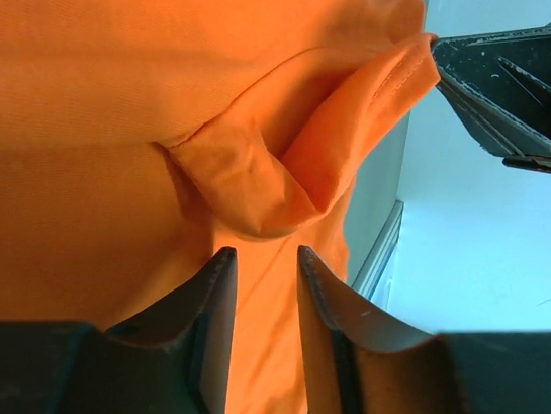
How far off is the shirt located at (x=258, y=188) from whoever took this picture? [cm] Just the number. 13.5
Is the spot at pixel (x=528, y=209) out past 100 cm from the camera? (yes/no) No.
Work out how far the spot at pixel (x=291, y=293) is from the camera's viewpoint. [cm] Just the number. 25.2
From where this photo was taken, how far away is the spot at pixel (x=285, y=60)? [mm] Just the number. 155
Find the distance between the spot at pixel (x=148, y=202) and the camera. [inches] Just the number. 4.6
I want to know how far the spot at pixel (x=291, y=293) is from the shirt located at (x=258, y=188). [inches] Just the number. 5.2
